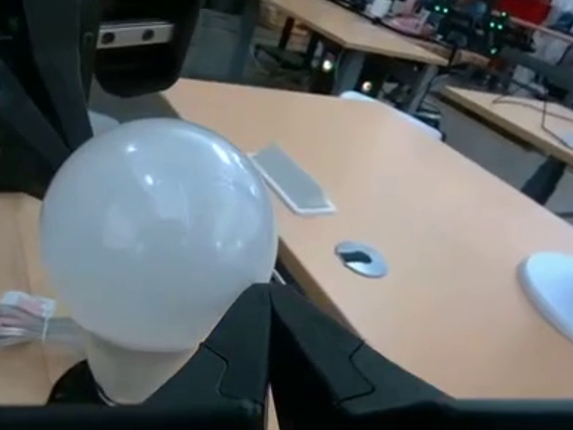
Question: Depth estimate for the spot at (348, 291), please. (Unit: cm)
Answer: Roughly 58.4 cm from the viewpoint.

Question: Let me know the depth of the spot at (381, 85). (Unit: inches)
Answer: Maybe 115.5 in.

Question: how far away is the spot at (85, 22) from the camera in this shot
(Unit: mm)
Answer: Maybe 185 mm.

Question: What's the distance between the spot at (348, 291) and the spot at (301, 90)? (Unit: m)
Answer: About 3.058 m apart.

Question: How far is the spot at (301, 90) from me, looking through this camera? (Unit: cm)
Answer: 348.3 cm from the camera.

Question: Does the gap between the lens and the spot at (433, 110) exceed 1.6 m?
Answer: yes

